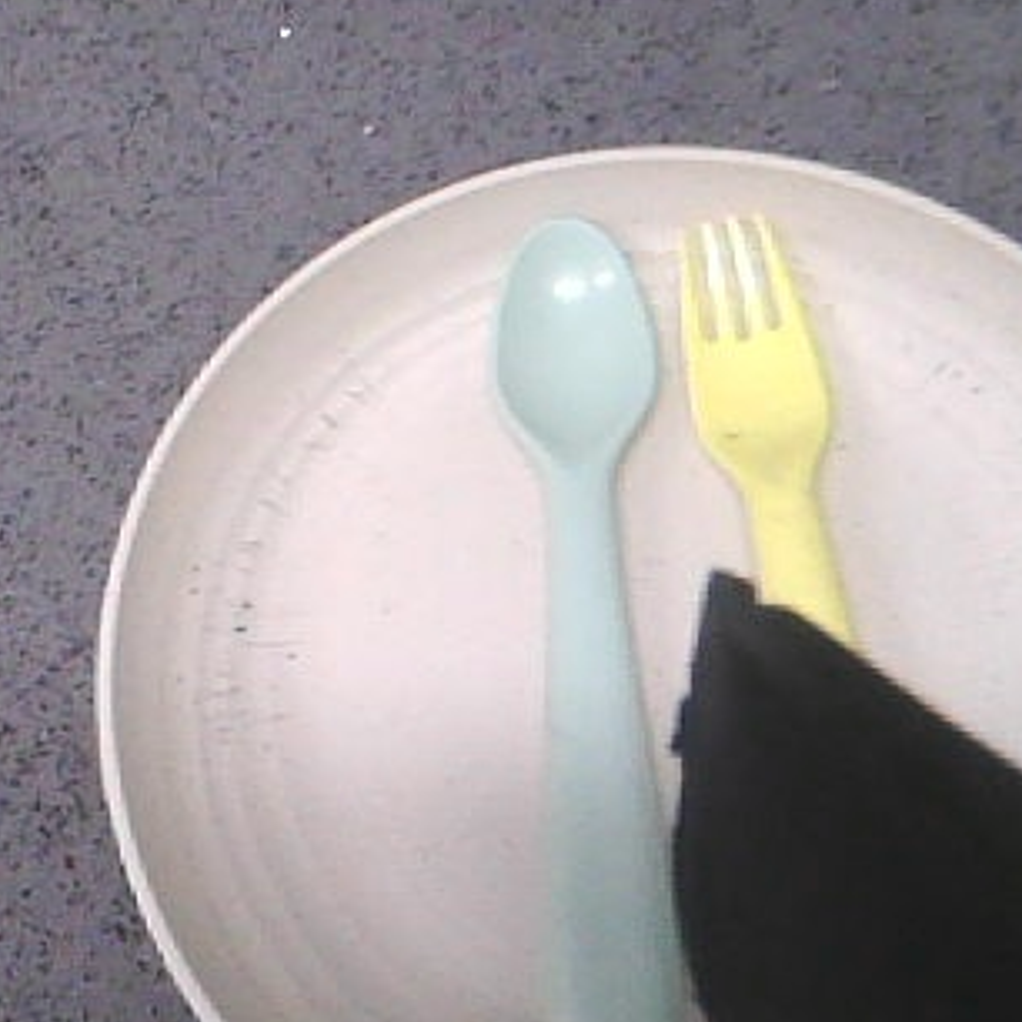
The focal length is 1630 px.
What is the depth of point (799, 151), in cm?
35.3
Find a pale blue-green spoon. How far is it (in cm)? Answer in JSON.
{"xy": [576, 342], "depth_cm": 32.5}
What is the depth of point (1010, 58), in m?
0.353
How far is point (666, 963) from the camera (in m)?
0.274
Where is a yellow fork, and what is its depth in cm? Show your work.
Location: (763, 409)
Edges: (707, 442), (830, 424)
Size in pixels = sqrt((830 - 707)**2 + (442 - 424)**2) = 124 px
Physical size ~ 2.3 cm
Distance from the camera = focal length * physical size / size in pixels = 1630 * 2.3 / 124 = 30.2 cm
